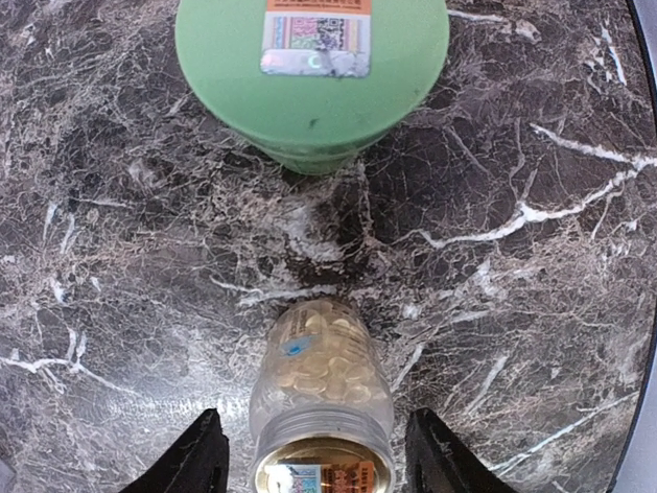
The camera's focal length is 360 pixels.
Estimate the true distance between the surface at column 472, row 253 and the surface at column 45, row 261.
23.6 centimetres
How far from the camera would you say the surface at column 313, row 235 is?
16.5 centimetres
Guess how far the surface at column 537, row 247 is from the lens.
17.1 centimetres
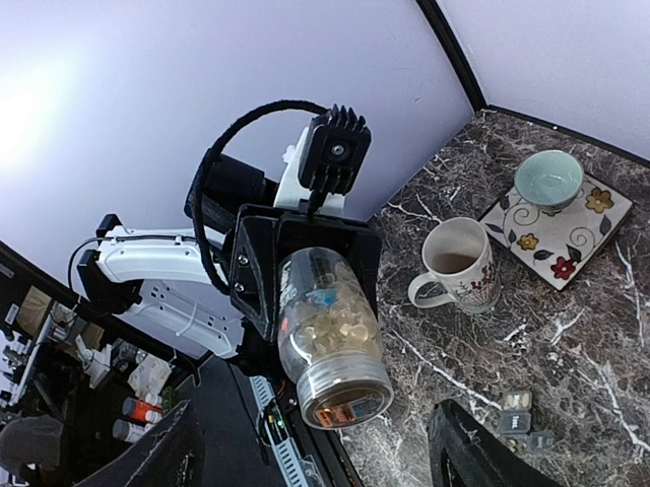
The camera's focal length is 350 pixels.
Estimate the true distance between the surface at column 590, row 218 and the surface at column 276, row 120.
59.3 centimetres
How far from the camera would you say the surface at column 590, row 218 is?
43.1 centimetres
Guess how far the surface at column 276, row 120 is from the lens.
65.2 centimetres
